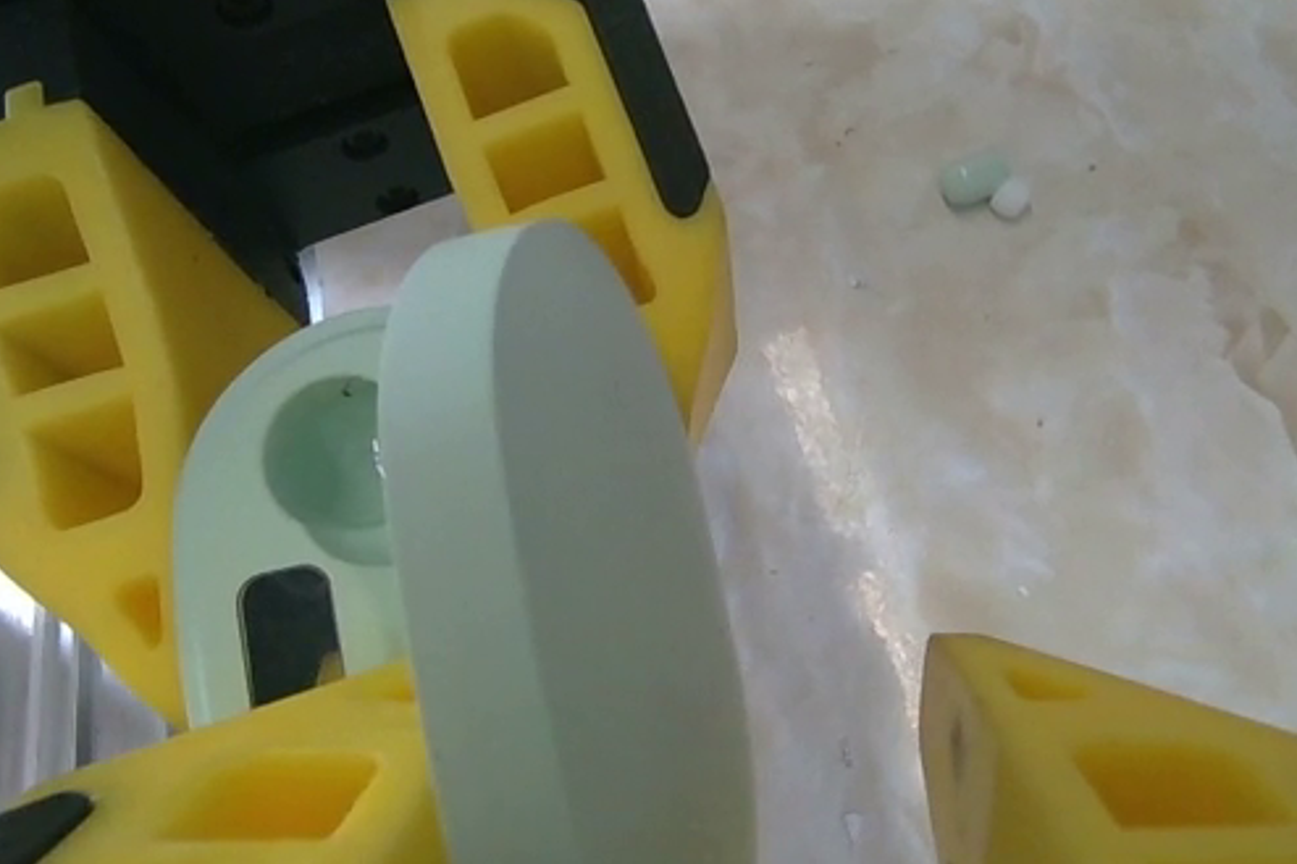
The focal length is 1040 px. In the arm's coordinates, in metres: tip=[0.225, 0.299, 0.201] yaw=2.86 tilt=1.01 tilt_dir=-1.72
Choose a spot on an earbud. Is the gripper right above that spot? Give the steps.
Earbud: pixel (978, 185)
Going straight down, the gripper lands at: (727, 687)
Offset right in the picture ~ 0.046 m
Offset up in the picture ~ 0.182 m
Picture right, in the arm's axes = (cos(yaw), sin(yaw)) = (cos(2.86), sin(2.86)) = (-0.961, 0.278)
Picture up, in the arm's axes = (-sin(yaw), cos(yaw)) = (-0.278, -0.961)
Move = offset right * picture right + offset up * picture up = 0.046 * (-0.961, 0.278) + 0.182 * (-0.278, -0.961) = (-0.095, -0.162) m
New position = tip + move = (0.225, 0.299) + (-0.095, -0.162) = (0.130, 0.137) m
Distance to move = sqrt((-0.095)**2 + (-0.162)**2) = 0.188 m
Lined up (within 0.02 m)? 0.188 >= 0.02, so no
